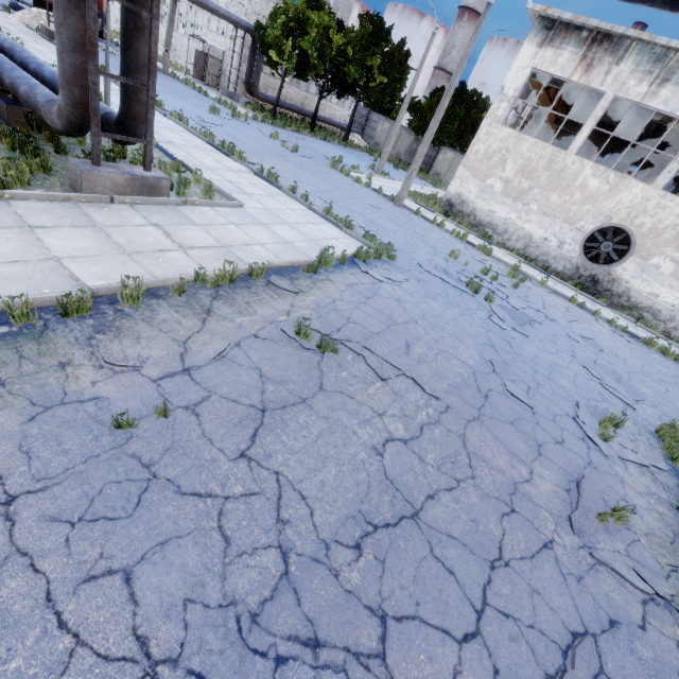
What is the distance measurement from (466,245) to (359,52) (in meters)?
24.1

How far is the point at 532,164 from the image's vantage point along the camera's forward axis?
18.2m

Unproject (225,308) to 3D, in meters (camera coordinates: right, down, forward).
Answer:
(-1.90, -0.52, 5.64)

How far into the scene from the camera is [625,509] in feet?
16.0

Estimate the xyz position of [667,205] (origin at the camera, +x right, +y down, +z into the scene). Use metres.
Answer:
(15.13, -6.19, 15.65)

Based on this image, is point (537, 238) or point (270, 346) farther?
point (537, 238)

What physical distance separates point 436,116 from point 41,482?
19.2 metres

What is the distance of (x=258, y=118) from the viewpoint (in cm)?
2453

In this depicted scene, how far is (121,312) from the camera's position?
470 centimetres

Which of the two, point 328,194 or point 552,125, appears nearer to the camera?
point 328,194

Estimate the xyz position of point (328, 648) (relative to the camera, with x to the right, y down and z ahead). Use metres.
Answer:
(-0.09, 2.43, 2.66)

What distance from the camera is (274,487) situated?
353cm

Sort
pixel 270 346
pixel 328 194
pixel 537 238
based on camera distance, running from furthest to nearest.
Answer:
pixel 537 238
pixel 328 194
pixel 270 346

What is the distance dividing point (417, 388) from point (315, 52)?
31087 mm

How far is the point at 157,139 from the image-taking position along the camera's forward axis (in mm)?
11750

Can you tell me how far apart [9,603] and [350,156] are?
1247 inches

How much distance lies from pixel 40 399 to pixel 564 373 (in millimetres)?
10254

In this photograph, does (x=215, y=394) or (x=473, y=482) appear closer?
(x=215, y=394)

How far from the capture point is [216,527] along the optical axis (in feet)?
9.98

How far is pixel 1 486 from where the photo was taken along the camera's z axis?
107 inches

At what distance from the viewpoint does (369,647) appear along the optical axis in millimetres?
2764

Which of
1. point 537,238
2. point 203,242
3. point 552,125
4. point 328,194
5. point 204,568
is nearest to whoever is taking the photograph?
point 204,568

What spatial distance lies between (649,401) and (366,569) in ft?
33.9
